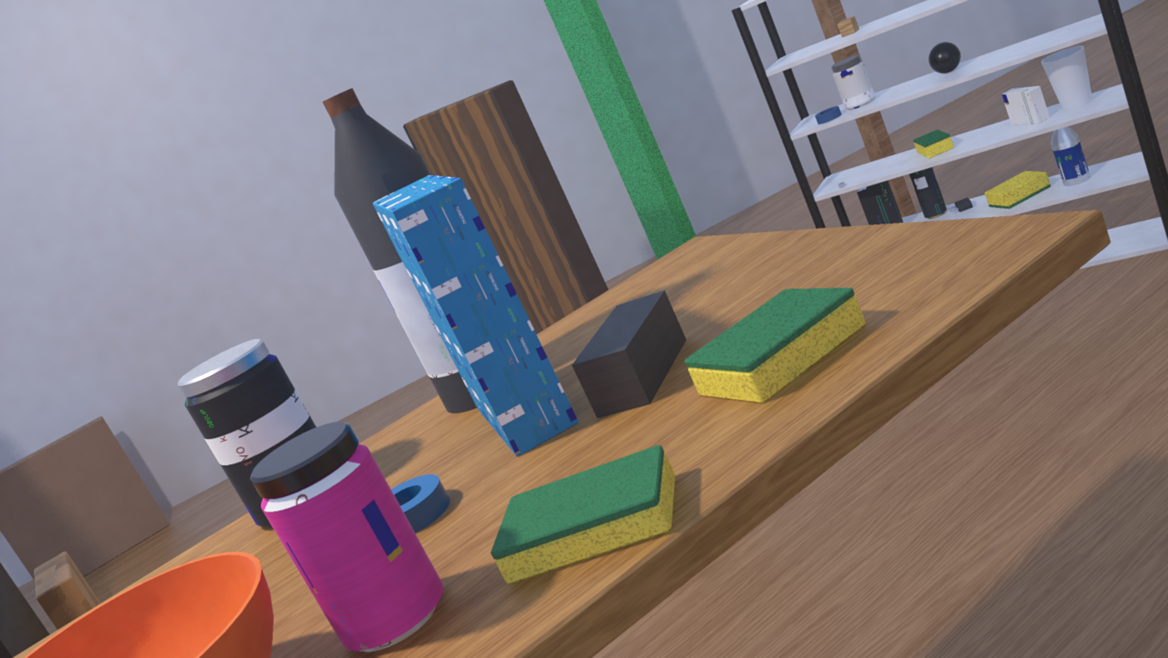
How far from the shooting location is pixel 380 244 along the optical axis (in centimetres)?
93.8

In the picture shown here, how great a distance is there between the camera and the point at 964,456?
1750mm

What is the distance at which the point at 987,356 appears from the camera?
2.04m

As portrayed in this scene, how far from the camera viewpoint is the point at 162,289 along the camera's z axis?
3496mm

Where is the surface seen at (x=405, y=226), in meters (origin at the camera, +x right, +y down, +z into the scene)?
(-0.132, -0.075, 0.766)

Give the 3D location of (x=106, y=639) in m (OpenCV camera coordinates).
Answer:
(-0.311, 0.202, 0.677)

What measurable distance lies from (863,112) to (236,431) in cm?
176.2

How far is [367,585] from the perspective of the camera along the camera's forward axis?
0.61 metres

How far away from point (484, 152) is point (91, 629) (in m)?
1.63

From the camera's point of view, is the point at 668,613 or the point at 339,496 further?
the point at 668,613

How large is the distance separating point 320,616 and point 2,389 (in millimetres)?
3219

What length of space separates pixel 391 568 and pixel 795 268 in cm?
50.0

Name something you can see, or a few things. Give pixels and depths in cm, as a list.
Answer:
- sponge (586,515): 61.3 cm
- block (630,355): 79.3 cm

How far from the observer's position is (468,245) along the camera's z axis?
781mm

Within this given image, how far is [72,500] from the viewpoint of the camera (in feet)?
10.77

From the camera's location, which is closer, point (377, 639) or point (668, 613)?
point (377, 639)

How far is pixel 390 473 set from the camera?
0.92 metres

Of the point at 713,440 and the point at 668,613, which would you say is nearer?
the point at 713,440
